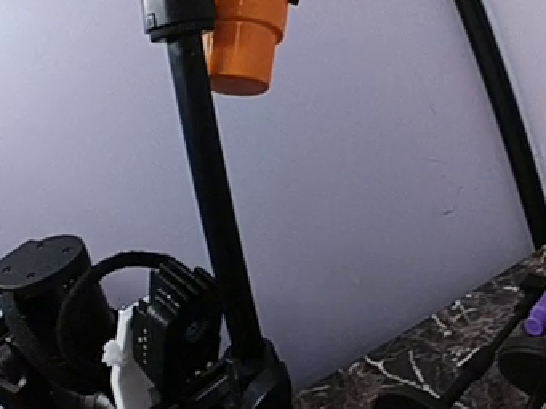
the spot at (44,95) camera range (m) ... 0.66
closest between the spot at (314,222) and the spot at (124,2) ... spot at (124,2)
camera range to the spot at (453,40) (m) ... 0.77
